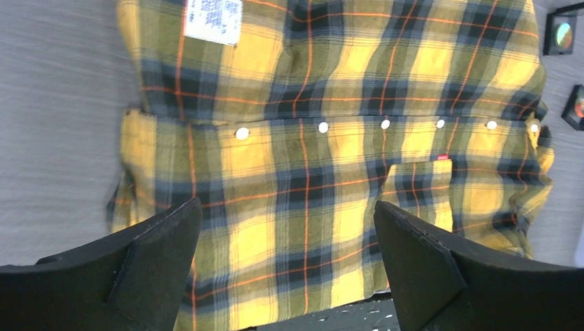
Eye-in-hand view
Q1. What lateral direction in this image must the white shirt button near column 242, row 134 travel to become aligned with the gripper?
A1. right

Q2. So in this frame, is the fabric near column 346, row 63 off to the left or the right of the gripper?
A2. right

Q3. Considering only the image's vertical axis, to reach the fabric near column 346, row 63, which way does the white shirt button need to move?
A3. up

